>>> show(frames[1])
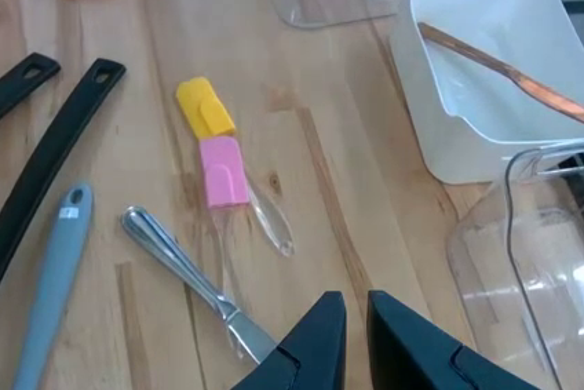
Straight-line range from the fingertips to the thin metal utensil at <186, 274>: 23.1 cm.
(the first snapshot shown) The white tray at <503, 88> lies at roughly 43.5 cm from the camera.
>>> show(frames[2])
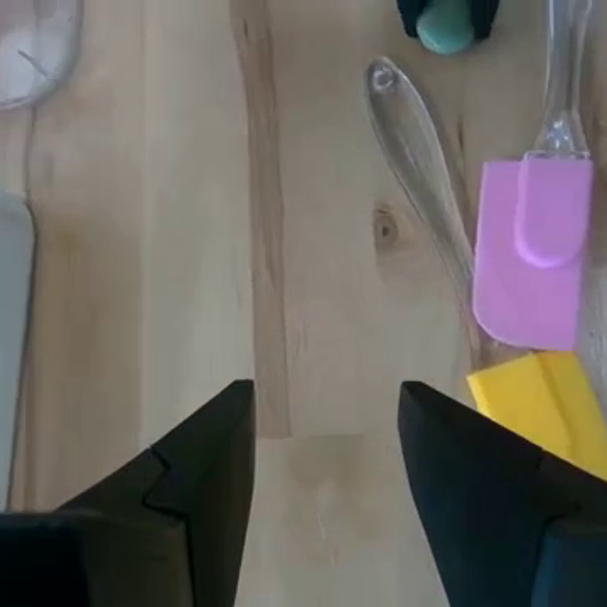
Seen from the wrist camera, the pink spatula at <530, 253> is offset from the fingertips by 6.5 cm right.
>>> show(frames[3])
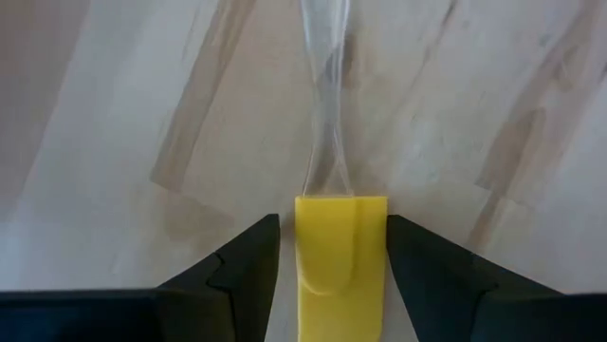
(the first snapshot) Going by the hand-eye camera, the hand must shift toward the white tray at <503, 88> up.
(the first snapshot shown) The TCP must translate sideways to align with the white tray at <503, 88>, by 16.9 cm right.
